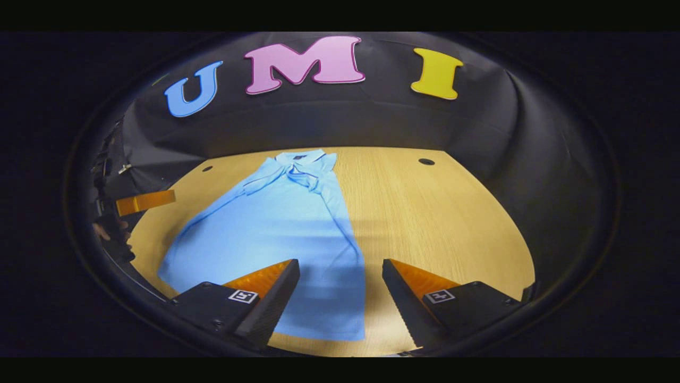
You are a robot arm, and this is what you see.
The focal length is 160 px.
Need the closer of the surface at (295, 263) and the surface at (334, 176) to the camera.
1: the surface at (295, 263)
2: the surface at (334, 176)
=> 1: the surface at (295, 263)
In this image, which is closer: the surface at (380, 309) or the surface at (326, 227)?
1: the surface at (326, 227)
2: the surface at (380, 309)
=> 2: the surface at (380, 309)
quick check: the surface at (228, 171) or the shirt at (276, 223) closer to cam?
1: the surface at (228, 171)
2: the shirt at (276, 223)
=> 2: the shirt at (276, 223)
